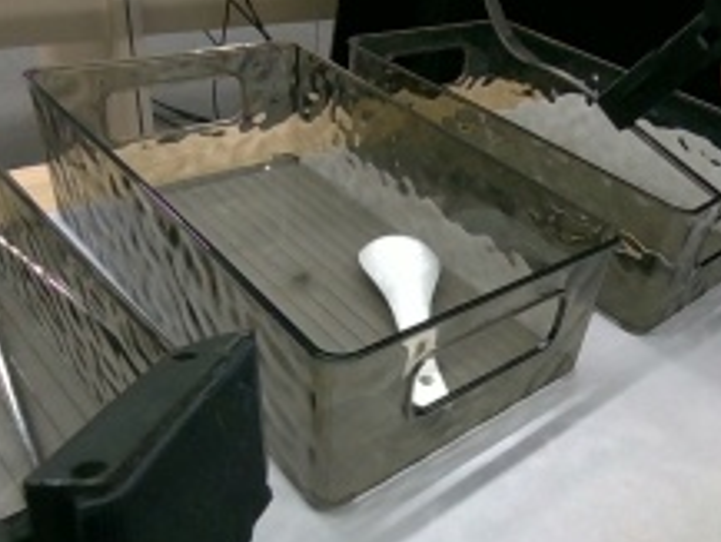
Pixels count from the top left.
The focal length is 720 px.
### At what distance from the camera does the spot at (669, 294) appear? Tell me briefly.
Maybe 35.3 centimeters.

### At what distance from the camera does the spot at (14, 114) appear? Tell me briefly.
Maybe 120.0 centimeters.

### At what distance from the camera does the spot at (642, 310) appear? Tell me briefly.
Maybe 35.7 centimeters.

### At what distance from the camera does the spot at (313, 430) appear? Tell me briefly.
Maybe 24.3 centimeters.

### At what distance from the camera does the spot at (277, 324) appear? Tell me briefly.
Maybe 23.8 centimeters.

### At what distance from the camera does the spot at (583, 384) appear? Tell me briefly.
Maybe 32.9 centimeters.

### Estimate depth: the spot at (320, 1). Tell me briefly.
159.1 centimeters, roughly.

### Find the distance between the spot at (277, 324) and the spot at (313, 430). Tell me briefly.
I get 3.8 centimeters.

